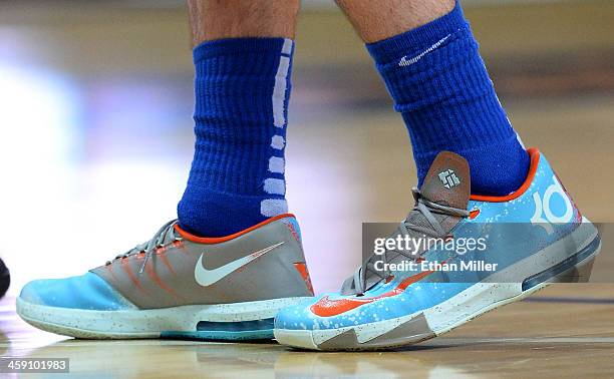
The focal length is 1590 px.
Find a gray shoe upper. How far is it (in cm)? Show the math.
Location: (214, 268)
Edges: (93, 272), (304, 260)
Span in pixels = sqrt((304 - 93)^2 + (272 - 260)^2) = 211 px
Actual span ≈ 20.8 cm
Depth = focal length * actual span / span in pixels = 1590 * 20.8 / 211 = 156.7 cm
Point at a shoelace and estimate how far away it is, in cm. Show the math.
Location: (405, 231)
Edges: (354, 287), (445, 206)
Span in pixels = sqrt((445 - 354)^2 + (287 - 206)^2) = 122 px
Actual span ≈ 11.2 cm
Depth = focal length * actual span / span in pixels = 1590 * 11.2 / 122 = 146.0 cm
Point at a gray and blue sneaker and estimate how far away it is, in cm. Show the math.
Location: (449, 266)
Edges: (278, 341), (573, 206)
Span in pixels = sqrt((573 - 278)^2 + (341 - 206)^2) = 324 px
Actual span ≈ 29.4 cm
Depth = focal length * actual span / span in pixels = 1590 * 29.4 / 324 = 144.3 cm
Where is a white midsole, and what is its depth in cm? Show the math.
Location: (452, 305)
Edges: (281, 341), (600, 248)
Span in pixels = sqrt((600 - 281)^2 + (341 - 248)^2) = 332 px
Actual span ≈ 29.9 cm
Depth = focal length * actual span / span in pixels = 1590 * 29.9 / 332 = 143.2 cm
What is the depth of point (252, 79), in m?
1.562
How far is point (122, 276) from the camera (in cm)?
161.6
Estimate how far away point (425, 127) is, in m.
1.461
